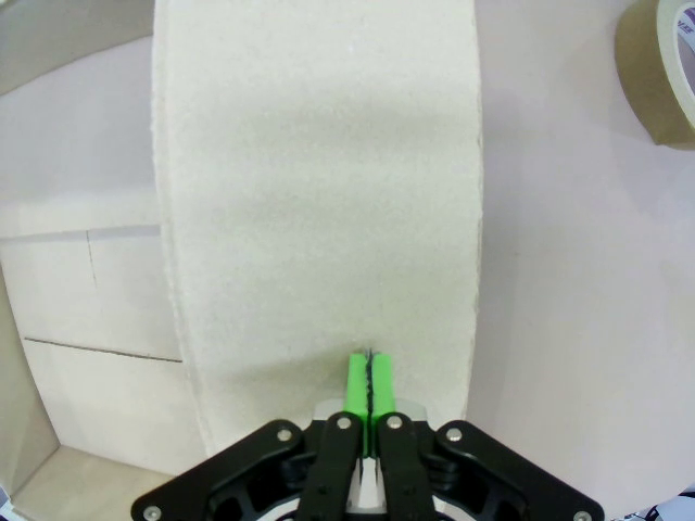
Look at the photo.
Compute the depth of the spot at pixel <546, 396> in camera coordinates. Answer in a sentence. It's roughly 24.1 centimeters from the lens.
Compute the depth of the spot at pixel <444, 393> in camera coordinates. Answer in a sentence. It's roughly 14.2 centimeters from the lens.
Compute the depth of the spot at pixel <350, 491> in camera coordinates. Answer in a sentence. It's roughly 7.4 centimeters from the lens.
